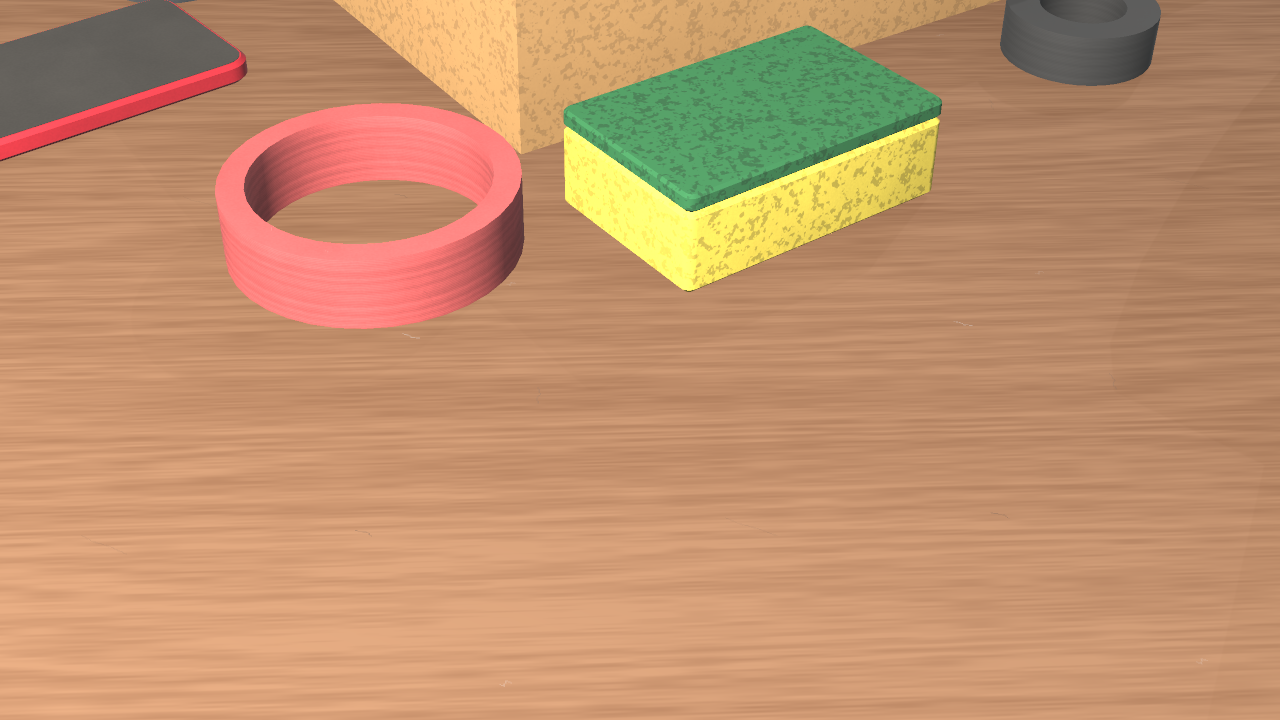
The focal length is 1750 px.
- the sponge @ (749, 154) to the point at (39, 177) dist: 23.8 cm
- the point at (707, 25) or the sponge @ (749, 154) farther away: The point at (707, 25)
- the point at (793, 79) depth: 56.5 cm
- measured distance the point at (707, 25) to the point at (793, 79): 6.1 cm
- the point at (354, 258)–the point at (408, 139) distance: 8.3 cm
- the point at (39, 177) depth (from camera): 57.9 cm
- the point at (354, 258) depth estimate: 49.9 cm
- the point at (1235, 167) camera depth: 59.2 cm
